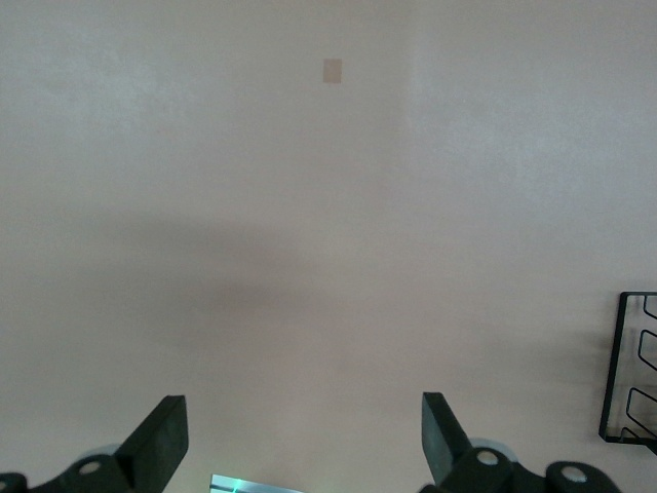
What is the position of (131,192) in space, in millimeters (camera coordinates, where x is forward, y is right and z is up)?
(565, -285, 84)

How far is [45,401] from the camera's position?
2.098 ft

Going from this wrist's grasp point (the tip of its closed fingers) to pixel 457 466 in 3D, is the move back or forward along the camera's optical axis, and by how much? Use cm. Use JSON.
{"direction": "back", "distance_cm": 6.2}

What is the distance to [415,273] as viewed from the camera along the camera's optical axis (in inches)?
22.00

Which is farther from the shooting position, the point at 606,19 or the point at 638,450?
the point at 638,450

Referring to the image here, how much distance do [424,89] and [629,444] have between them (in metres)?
0.582

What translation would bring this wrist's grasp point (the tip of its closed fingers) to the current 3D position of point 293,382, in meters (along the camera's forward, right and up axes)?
(0.438, -0.048, -0.137)

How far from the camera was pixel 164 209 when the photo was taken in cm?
56.7

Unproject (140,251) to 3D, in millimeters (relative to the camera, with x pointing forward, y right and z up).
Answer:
(581, -281, 0)

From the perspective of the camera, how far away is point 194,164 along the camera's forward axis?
1.810 ft

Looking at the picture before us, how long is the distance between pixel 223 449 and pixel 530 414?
1.562 ft

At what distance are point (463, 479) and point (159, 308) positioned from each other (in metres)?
0.579

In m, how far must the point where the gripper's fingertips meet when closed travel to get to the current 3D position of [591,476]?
0.102

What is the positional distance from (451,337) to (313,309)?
202mm

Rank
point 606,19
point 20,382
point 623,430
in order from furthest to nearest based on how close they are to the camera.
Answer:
point 20,382
point 623,430
point 606,19

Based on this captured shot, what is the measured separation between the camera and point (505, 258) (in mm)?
546

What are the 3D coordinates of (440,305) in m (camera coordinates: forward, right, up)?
(0.565, 0.155, -0.077)

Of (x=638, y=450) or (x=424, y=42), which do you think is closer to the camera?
(x=424, y=42)

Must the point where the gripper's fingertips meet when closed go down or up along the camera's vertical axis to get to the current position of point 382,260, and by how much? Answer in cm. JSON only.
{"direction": "up", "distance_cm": 4.9}

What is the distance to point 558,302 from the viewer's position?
55.2 cm

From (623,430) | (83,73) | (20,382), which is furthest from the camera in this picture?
(20,382)

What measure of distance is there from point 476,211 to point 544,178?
0.315 ft

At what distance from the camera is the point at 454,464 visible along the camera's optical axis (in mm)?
111

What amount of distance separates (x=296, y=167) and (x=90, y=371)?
0.458 m

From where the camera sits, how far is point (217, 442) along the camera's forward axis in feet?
2.068

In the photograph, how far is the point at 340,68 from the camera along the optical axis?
20.24 inches

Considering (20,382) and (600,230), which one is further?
(20,382)
